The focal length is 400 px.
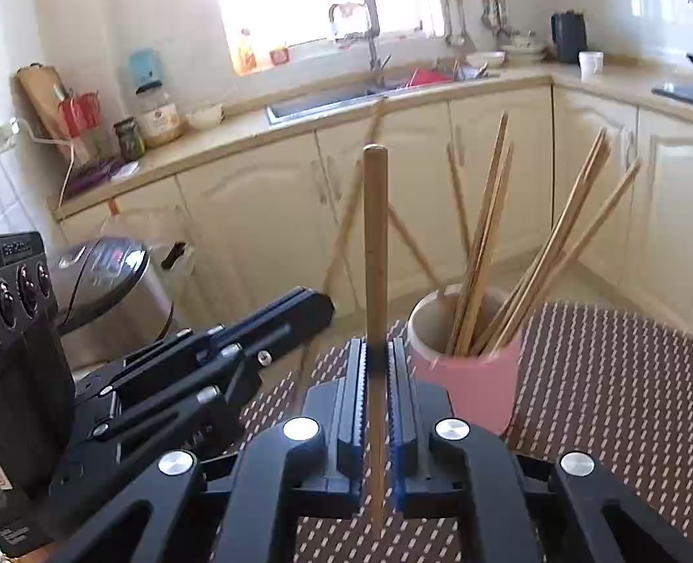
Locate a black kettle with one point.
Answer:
(568,36)

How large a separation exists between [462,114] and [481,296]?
1.075m

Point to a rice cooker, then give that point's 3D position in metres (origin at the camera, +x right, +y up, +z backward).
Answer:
(102,275), at (-0.392, 0.002, -0.563)

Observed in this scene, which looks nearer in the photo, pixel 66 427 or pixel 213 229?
pixel 66 427

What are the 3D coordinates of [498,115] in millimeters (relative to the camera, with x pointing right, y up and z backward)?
(503, 550, -1196)

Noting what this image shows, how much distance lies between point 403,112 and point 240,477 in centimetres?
120.3

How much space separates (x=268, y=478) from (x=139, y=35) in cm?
171.4

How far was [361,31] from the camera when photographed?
1.434 m

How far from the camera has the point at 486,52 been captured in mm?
1510

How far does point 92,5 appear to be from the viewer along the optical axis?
40.50 inches

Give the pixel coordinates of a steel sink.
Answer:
(321, 102)

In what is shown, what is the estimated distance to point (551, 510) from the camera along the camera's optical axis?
63 mm

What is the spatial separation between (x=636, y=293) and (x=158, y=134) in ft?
5.954

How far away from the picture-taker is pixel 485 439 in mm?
78

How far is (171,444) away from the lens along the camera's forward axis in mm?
102

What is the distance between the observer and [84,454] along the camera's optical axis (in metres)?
0.095

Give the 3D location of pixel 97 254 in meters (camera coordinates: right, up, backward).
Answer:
(-0.436, 0.039, -0.606)

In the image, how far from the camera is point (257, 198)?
115.8 centimetres

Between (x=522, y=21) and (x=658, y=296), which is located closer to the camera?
(x=658, y=296)
